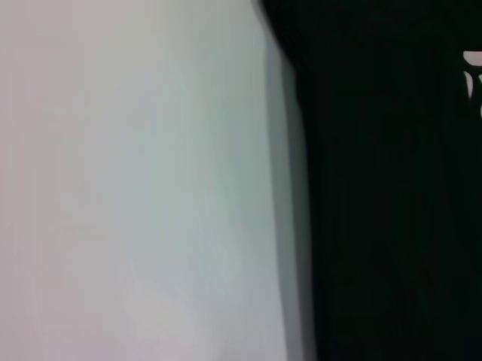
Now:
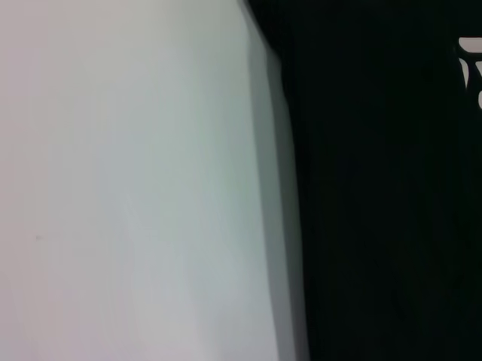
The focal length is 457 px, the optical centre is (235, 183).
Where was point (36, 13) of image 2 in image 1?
[71, 31]
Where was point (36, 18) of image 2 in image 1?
[71, 36]
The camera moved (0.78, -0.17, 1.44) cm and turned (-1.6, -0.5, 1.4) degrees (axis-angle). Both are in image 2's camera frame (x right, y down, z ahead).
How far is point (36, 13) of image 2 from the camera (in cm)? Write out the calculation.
Match in image 1: (71, 31)
Lens distortion: small
With the camera's turn undone = (71, 31) rotated by (1.6, 0.5, -1.4) degrees = (70, 21)
Shift in x = 70 − 36 = 34 px
Pixels from centre = 70 − 235 = -165 px
Depth = (focal length × move right − pixels from centre × move ahead) / shift = (457 × 0.78 − (-165) × 1.44) / 34 = (356.46 − (-237.6)) / 34 = 594.06 / 34 = 17.5 cm
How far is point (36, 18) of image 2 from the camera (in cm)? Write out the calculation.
Match in image 1: (71, 36)
Lens distortion: small
With the camera's turn undone = (71, 36) rotated by (1.6, 0.5, -1.4) degrees = (70, 26)
Shift in x = 70 − 36 = 34 px
Pixels from centre = 70 − 235 = -165 px
Depth = (focal length × move right − pixels from centre × move ahead) / shift = (457 × 0.78 − (-165) × 1.44) / 34 = (356.46 − (-237.6)) / 34 = 594.06 / 34 = 17.5 cm
